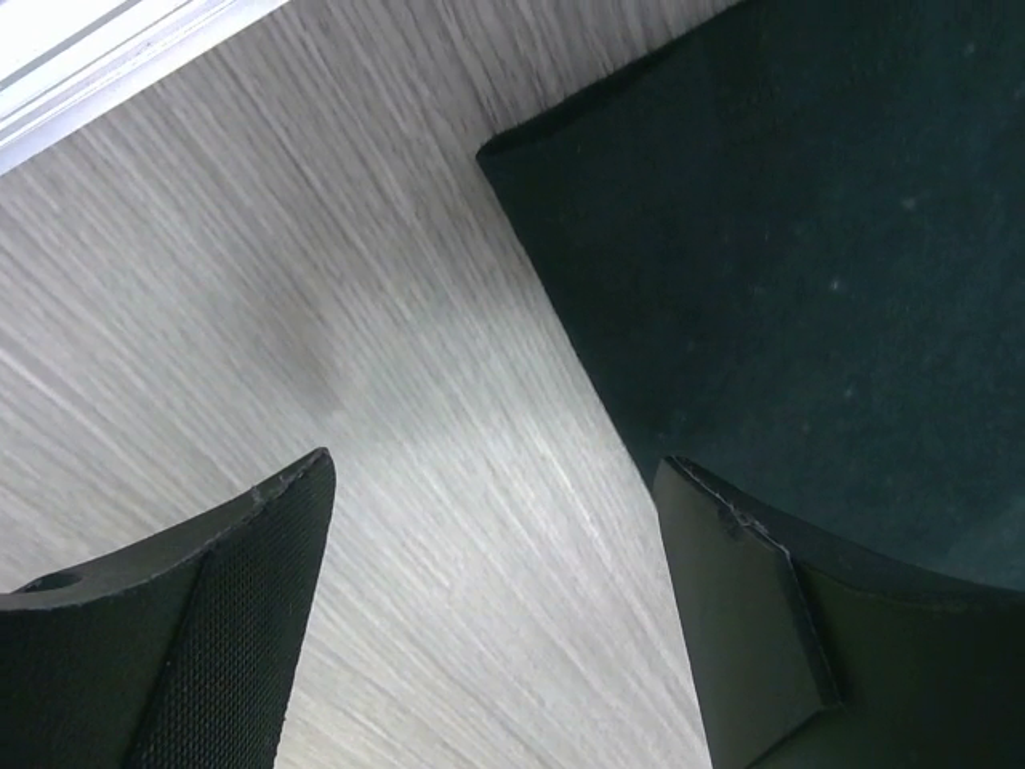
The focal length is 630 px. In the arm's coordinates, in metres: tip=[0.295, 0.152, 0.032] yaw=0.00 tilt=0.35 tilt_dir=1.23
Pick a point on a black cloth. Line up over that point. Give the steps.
Black cloth: at (771, 220)
Spot straight below the gripper: (491, 419)
Error right in the image ≈ 0.065 m
Error up in the image ≈ 0.052 m
Image right, in the arm's axes = (cos(yaw), sin(yaw)) = (cos(0.00), sin(0.00)) = (1.000, 0.000)
Image up, in the arm's axes = (-sin(yaw), cos(yaw)) = (0.000, 1.000)
Move = error right · image right + error up · image up = 0.065 · (1.000, 0.000) + 0.052 · (0.000, 1.000) = (0.065, 0.052) m
Target = tip + move = (0.295, 0.152) + (0.065, 0.052) = (0.360, 0.204) m
Length of the move = √(0.065² + 0.052²) = 0.083 m
Lined up before the move (within 0.02 m)? 0.083 ≥ 0.02, so no
